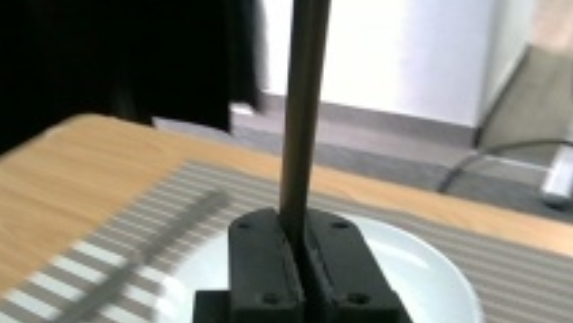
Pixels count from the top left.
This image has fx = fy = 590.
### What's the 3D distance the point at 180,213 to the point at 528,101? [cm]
185.7 centimeters

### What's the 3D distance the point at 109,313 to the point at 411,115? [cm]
162.1 centimeters

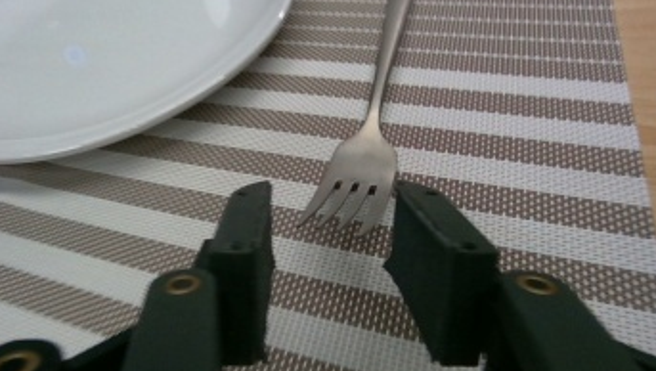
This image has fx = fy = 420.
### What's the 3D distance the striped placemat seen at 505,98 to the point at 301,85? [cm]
7.9 centimeters

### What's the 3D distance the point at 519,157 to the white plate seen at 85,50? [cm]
20.6 centimeters

